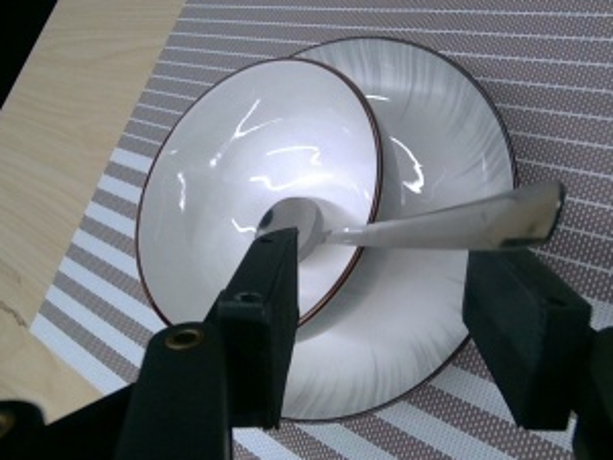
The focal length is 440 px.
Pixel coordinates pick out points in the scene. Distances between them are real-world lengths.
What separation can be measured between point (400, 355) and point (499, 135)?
9.8 cm

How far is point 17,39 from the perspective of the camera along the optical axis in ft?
1.941

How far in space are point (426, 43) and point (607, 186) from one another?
12.0 centimetres

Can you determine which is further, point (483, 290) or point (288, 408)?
point (288, 408)

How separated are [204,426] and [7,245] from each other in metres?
0.416

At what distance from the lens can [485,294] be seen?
8.9cm

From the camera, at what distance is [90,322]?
1.017 ft

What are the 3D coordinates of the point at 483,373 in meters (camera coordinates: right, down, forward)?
(0.073, 0.059, 0.177)

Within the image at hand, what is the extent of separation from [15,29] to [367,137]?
62.4 centimetres

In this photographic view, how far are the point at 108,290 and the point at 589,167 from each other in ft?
0.961

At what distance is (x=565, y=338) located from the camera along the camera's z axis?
0.068 meters

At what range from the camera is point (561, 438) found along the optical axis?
6.18 inches

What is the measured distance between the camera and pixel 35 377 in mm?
323

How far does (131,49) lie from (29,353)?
0.827 feet

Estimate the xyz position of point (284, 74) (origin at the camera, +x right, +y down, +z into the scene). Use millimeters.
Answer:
(-9, -63, 181)

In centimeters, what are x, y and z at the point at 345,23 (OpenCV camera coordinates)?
(2.4, -12.7, 27.1)

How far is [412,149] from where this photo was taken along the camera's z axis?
8.44 inches

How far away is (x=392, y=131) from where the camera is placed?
224 millimetres

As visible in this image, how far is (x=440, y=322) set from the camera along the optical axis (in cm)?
17.6

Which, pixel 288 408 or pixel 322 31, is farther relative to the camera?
pixel 322 31

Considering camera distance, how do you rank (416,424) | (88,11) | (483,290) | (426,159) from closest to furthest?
(483,290), (416,424), (426,159), (88,11)

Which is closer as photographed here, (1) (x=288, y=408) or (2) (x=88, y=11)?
(1) (x=288, y=408)

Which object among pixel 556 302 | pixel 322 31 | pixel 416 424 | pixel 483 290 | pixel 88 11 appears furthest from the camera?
pixel 88 11
